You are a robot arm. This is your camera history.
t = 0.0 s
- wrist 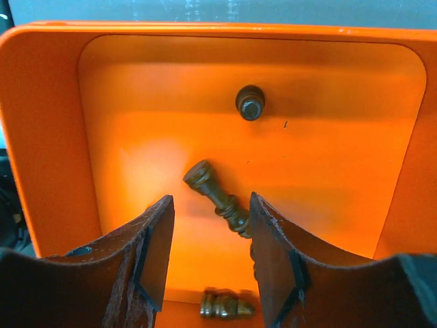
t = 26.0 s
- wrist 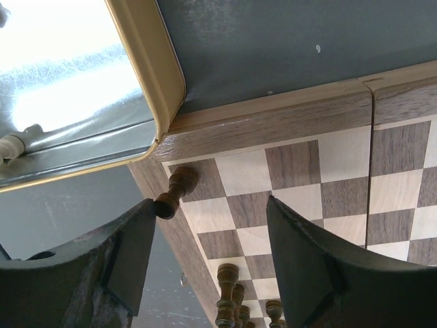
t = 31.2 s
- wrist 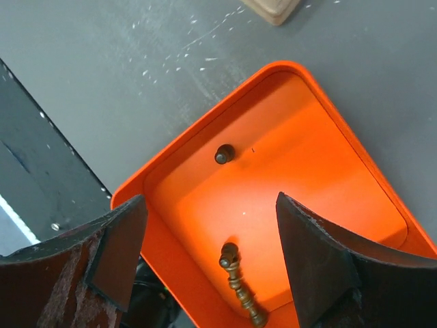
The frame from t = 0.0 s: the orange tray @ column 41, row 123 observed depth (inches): 4.9
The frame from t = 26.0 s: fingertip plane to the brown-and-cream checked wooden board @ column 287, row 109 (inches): 1.3
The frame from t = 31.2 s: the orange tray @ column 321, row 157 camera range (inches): 8.9
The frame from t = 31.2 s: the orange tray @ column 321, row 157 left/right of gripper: right
